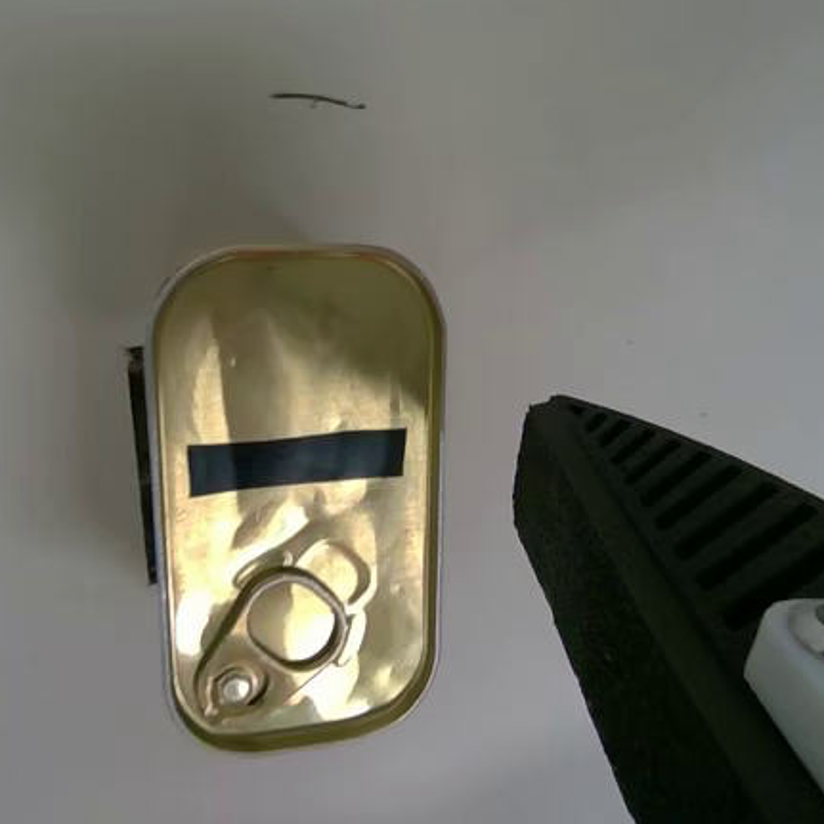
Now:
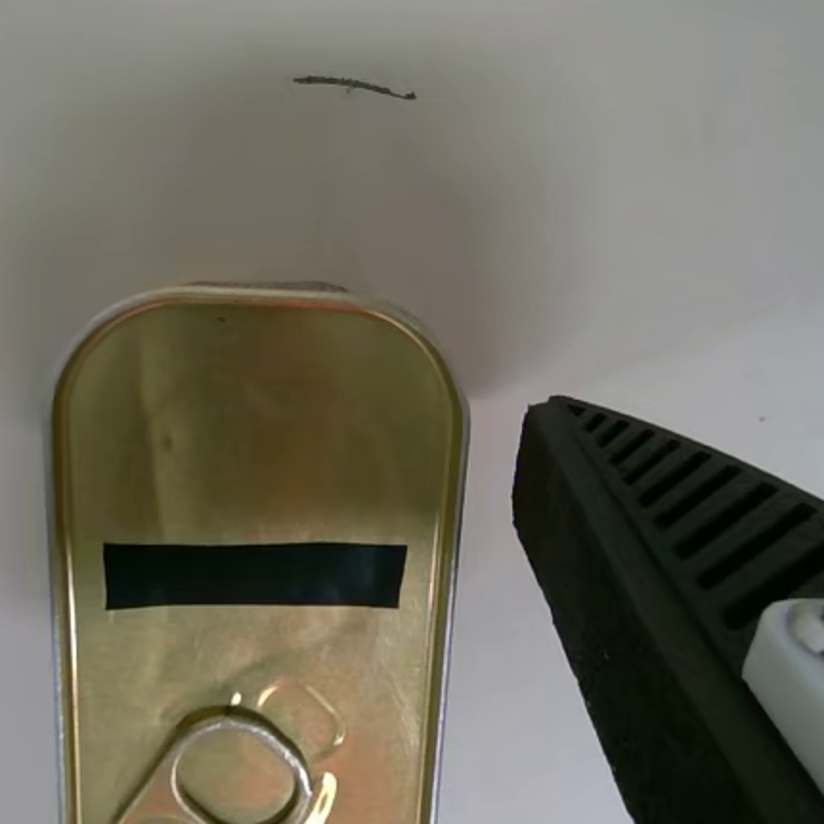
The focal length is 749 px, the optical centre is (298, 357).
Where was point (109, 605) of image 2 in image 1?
[192, 493]
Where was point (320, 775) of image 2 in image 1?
[353, 612]
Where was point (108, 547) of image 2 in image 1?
[190, 448]
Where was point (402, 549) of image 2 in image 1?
[403, 431]
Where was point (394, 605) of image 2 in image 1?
[400, 474]
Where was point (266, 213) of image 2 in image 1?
[256, 201]
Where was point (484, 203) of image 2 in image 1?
[420, 187]
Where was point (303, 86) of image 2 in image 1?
[278, 101]
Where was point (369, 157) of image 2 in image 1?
[333, 154]
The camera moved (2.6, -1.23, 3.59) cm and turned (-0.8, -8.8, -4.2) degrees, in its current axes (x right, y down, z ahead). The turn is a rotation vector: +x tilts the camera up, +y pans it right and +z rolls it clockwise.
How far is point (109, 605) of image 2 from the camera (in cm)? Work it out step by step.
Same point in image 1: (192, 493)
Lens distortion: small
Without the rotation = (192, 493) rotated by (0.8, 8.8, 4.2) degrees = (299, 477)
Shift in x = 299 - 109 = 190 px
Pixels from centre = 299 - 298 = 1 px
Depth = (focal length * move right - pixels from centre * move ahead) / shift = (749 * 2.6 - 1 * 3.59) / 190 = (1947.4 - 3.59) / 190 = 1943.81 / 190 = 10.2 cm
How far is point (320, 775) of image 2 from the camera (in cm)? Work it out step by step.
Same point in image 1: (353, 612)
Lens distortion: small
Without the rotation = (353, 612) rotated by (0.8, 8.8, 4.2) degrees = (451, 613)
Shift in y = 613 - 775 = -162 px
Pixels from centre = 613 - 357 = 256 px
Depth = (focal length * move down - pixels from centre * move ahead) / shift = (749 * (-1.23) - 256 * 3.59) / (-162) = (-921.27 - 919.04) / (-162) = -1840.31 / (-162) = 11.4 cm
